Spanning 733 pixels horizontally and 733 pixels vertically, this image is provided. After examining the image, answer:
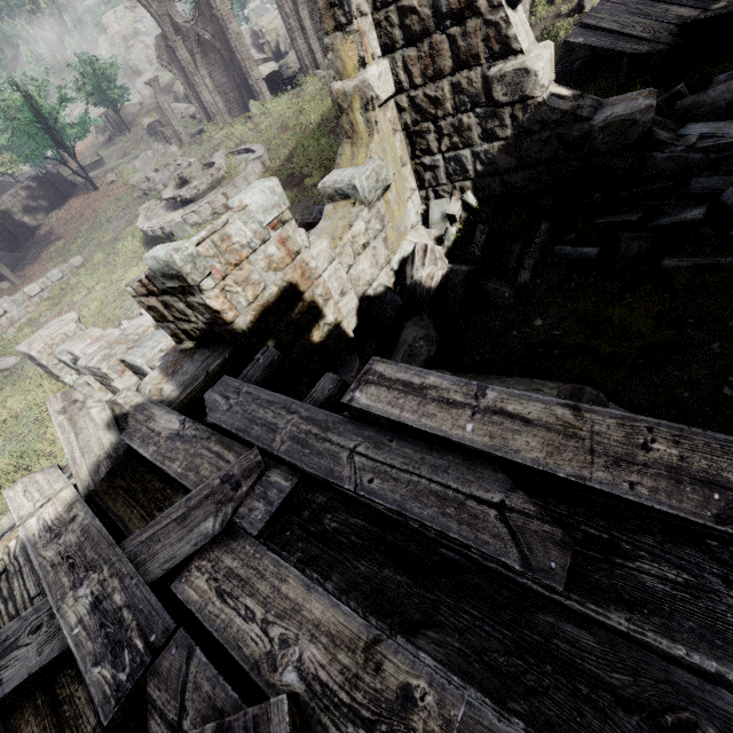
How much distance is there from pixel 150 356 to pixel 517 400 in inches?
268

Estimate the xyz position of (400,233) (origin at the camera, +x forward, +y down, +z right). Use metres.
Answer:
(6.07, -2.21, 0.56)

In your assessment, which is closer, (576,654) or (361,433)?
(576,654)

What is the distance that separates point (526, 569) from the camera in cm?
131

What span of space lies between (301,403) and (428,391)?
0.87 m

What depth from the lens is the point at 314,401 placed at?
2.45m

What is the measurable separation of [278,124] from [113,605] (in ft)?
67.2

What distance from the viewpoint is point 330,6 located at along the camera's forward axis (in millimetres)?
4836

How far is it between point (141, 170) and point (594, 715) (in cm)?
3259

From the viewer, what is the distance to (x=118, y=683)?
4.82ft

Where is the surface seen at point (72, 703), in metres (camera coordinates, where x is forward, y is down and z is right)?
(1.58, 1.46, -1.27)

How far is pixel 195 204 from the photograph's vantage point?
47.7 feet

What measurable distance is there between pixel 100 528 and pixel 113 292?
49.0 feet

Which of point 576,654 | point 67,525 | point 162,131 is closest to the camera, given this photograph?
point 576,654

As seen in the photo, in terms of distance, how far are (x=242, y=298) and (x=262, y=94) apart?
25981 millimetres

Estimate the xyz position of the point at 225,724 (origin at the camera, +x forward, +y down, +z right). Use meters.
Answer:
(1.16, 1.13, -0.45)

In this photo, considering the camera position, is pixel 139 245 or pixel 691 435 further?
pixel 139 245

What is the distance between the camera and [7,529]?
8.36 feet

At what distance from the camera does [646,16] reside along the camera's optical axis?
6.75 metres

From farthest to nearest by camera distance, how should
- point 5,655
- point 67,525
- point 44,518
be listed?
1. point 44,518
2. point 67,525
3. point 5,655

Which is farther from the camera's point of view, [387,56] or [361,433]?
[387,56]

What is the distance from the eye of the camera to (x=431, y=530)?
1.55 m

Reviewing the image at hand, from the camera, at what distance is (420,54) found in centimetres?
502
